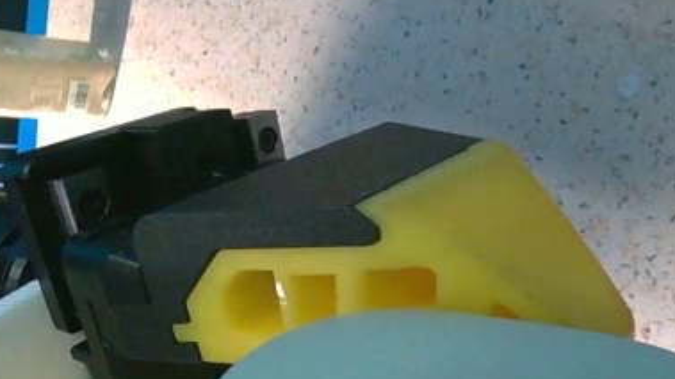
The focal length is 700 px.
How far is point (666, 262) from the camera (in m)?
0.219
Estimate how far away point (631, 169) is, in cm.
22.4
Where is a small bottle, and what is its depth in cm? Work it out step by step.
Position in the image: (0, 72)
Edges: (9, 115), (21, 34)
Size in the image = √((21 - 9)² + (115 - 34)²) = 82 px
Actual size ≈ 5.0 cm
Depth = focal length · actual size / size in the image = 700 · 5.0 / 82 = 42.7 cm
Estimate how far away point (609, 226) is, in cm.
23.1
